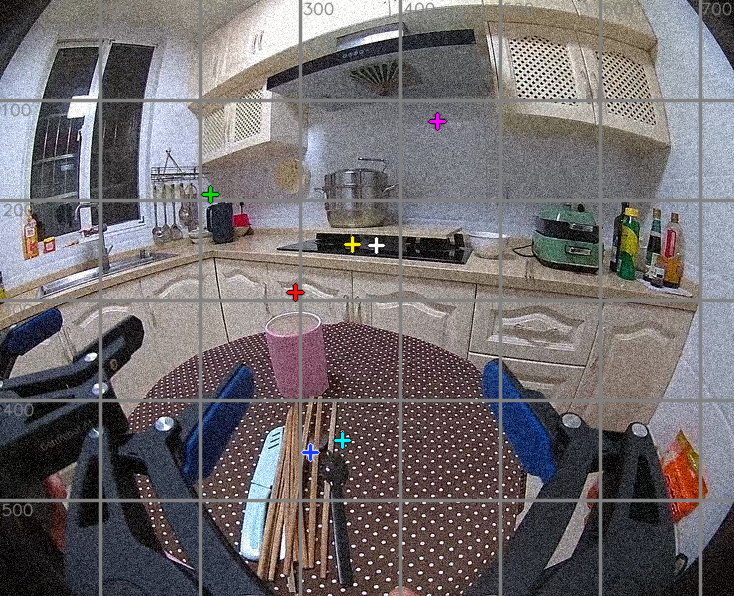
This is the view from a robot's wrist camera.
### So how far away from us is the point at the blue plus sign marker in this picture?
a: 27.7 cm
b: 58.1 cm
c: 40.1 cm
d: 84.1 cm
a

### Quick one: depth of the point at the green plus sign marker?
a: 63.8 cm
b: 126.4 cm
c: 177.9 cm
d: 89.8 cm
c

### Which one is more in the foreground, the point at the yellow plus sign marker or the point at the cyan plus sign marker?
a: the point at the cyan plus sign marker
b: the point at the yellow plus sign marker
a

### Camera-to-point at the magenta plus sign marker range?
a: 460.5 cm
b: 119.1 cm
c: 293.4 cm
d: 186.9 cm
b

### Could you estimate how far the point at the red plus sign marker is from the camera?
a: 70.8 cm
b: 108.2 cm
b

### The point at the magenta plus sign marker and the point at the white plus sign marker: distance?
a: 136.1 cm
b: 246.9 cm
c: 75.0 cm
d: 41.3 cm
c

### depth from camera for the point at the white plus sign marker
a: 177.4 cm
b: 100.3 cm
b

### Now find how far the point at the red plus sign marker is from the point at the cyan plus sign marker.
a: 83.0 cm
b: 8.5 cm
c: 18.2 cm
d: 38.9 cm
a

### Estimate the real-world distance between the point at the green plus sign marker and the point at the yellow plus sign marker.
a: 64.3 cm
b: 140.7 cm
b

